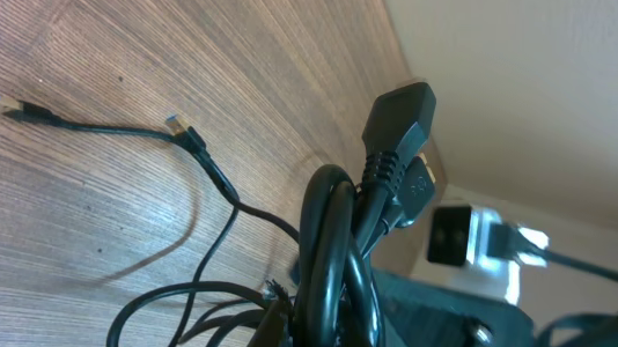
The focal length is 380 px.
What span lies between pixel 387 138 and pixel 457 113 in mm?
609

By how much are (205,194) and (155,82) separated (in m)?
0.11

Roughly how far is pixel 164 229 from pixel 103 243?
53mm

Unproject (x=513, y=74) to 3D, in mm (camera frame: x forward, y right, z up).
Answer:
(539, 294, 142)

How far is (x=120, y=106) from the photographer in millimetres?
275

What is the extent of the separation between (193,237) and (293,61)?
211mm

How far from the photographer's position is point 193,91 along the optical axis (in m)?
0.32

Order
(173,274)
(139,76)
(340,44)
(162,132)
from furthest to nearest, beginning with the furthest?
(340,44)
(173,274)
(162,132)
(139,76)

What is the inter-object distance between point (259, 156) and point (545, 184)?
0.67 m

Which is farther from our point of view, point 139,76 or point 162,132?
point 162,132

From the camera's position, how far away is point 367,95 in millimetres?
551

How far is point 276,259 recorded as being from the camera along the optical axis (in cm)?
47.5

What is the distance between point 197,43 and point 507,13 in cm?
37.0

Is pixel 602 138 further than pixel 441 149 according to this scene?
No

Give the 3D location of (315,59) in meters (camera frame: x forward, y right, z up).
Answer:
(0.437, 0.007, 0.131)

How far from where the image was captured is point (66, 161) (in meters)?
0.26

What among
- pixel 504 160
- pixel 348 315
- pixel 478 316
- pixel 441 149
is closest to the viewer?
pixel 348 315

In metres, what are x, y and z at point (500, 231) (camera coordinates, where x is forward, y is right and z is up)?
(0.227, 0.118, -0.036)

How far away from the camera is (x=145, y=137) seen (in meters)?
0.30

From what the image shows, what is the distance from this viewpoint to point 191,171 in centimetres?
33.9

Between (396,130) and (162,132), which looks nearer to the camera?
(396,130)

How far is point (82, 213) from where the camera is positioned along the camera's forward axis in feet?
0.89

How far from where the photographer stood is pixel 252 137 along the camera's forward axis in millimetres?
389
